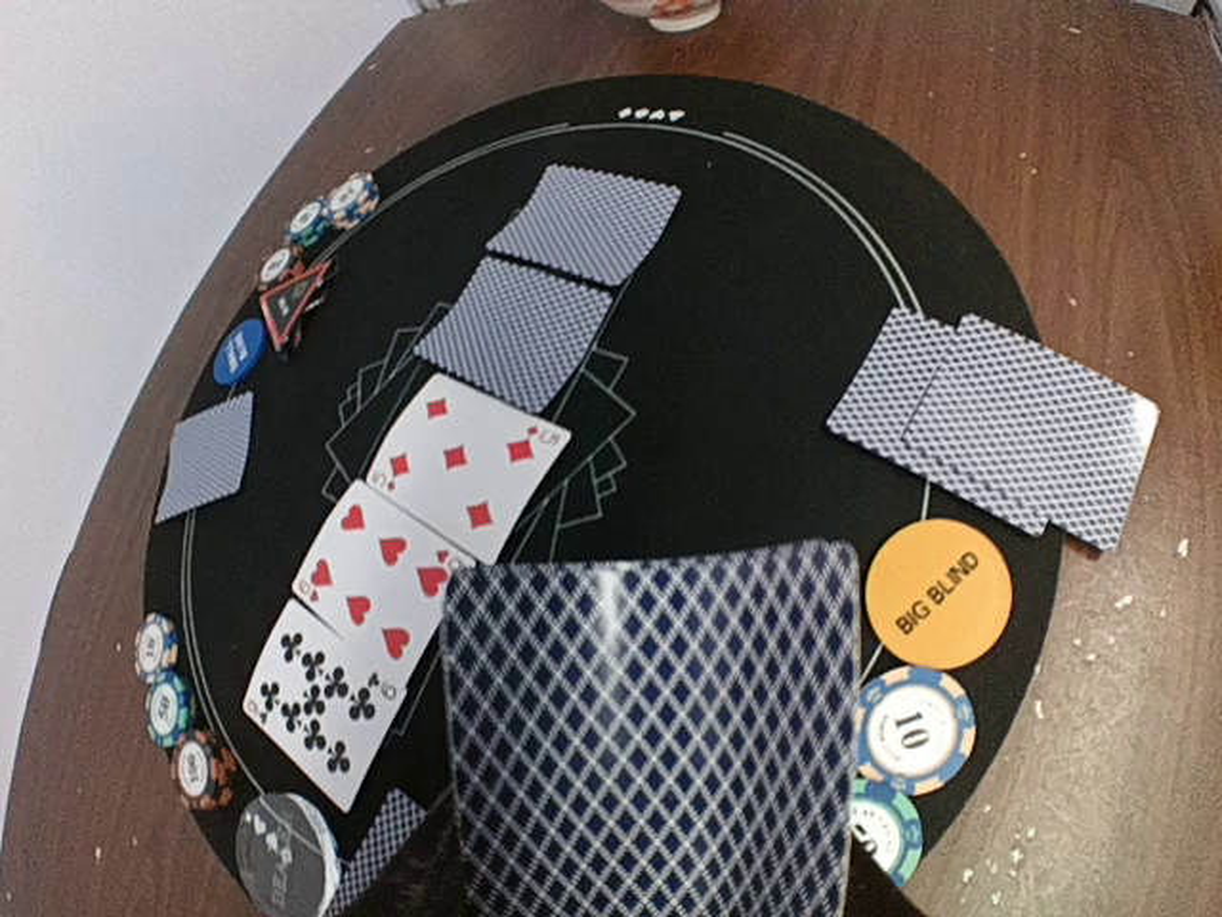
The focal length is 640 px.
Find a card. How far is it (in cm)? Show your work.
Location: (461, 459)
Opposite edges: (426, 522), (500, 401)
Apparent size = sqrt((500 - 426)^2 + (522 - 401)^2) = 142 px
Physical size: about 6.0 cm
Depth = focal length * physical size / apparent size = 640 * 6.0 / 142 = 27.0 cm
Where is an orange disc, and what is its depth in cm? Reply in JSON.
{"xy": [940, 587], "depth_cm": 18.6}
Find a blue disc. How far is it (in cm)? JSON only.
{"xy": [239, 354], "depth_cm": 35.3}
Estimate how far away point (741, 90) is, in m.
0.305
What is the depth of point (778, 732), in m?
0.062
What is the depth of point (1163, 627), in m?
0.159
